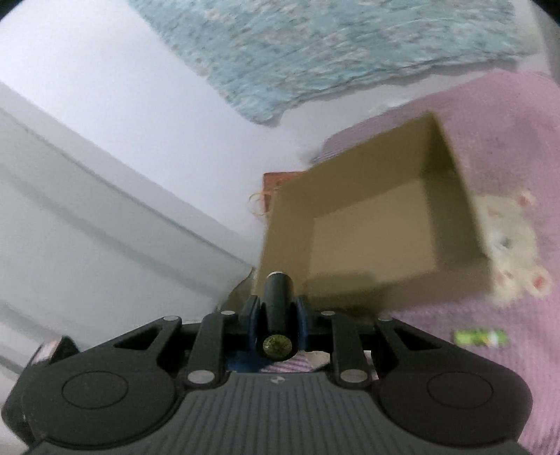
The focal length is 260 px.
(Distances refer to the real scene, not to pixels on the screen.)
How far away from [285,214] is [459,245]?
27.4cm

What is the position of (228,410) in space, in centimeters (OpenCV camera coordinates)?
(-1.0, 3.5, 4.3)

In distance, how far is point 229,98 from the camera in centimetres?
100.3

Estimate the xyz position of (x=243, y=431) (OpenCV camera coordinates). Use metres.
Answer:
(-0.006, 0.035, 0.037)

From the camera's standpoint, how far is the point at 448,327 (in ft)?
0.735

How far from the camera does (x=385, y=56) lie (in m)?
0.670

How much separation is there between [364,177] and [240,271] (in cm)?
108.7

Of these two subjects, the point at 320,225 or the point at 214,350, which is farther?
the point at 320,225

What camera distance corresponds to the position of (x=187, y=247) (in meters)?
1.182

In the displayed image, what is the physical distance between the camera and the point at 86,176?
86.8cm

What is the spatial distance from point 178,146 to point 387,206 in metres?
0.756

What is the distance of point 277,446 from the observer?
0.110 ft

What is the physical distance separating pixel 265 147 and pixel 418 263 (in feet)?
3.148

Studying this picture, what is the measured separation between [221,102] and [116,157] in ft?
1.727

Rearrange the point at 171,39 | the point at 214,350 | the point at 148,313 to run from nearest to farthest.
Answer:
the point at 214,350
the point at 171,39
the point at 148,313

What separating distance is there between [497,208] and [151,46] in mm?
1213

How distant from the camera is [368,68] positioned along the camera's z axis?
73.8cm

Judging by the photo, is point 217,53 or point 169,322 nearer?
point 169,322

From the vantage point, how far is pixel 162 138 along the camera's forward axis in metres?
0.800

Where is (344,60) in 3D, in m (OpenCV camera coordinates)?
(0.237, -0.623, 0.741)

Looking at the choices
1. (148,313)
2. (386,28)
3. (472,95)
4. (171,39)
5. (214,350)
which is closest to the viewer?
(214,350)

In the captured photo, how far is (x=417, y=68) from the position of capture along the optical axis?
2.156 ft

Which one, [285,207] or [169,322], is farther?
[285,207]
